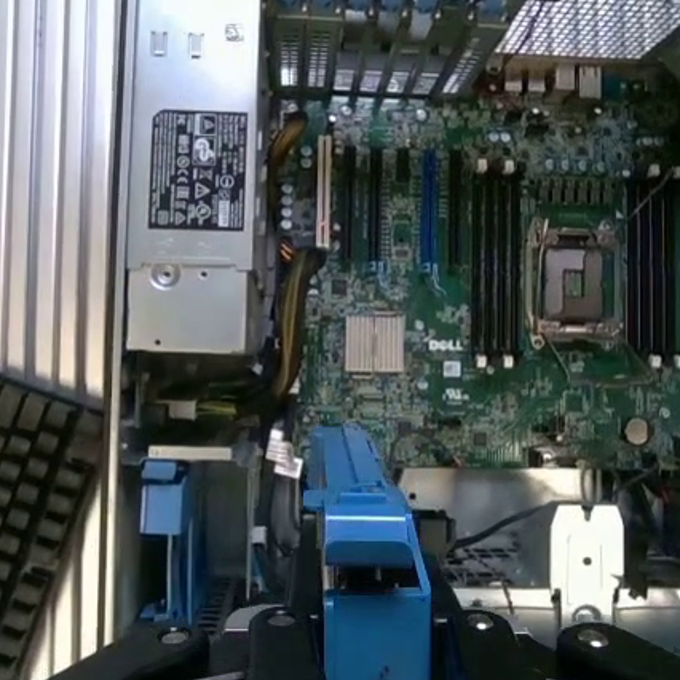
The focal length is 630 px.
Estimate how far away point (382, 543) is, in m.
0.110
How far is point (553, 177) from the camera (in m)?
0.491
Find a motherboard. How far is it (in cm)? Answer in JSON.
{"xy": [495, 304], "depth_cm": 48.4}
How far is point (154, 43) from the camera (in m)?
0.333
